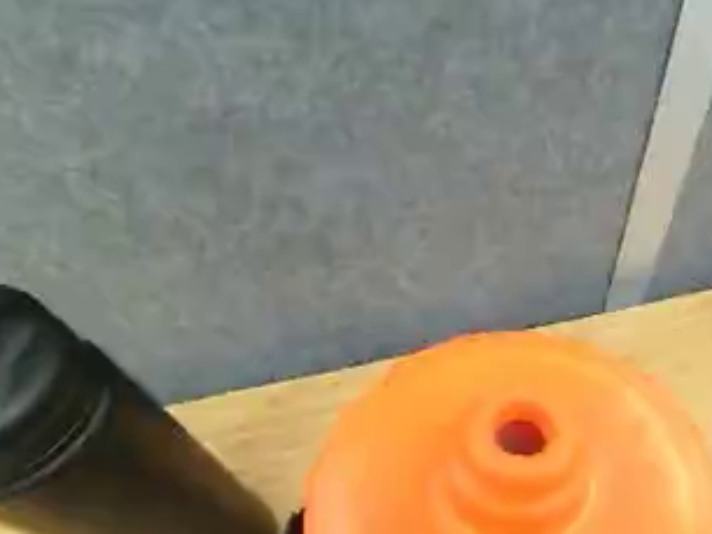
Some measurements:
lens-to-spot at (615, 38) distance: 331 mm
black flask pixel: (124, 493)
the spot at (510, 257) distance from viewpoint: 451 mm
